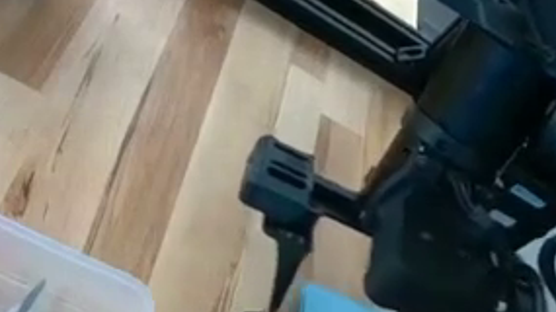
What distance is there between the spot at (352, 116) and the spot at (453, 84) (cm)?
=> 25.4
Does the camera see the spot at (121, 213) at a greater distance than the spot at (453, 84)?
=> yes
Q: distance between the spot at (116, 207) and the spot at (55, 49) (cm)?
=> 12.0
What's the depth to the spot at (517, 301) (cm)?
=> 30.7
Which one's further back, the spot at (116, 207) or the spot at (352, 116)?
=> spot at (352, 116)
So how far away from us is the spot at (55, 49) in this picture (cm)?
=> 42.5
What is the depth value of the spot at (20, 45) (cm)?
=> 41.3
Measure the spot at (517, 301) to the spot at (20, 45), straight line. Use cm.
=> 33.1
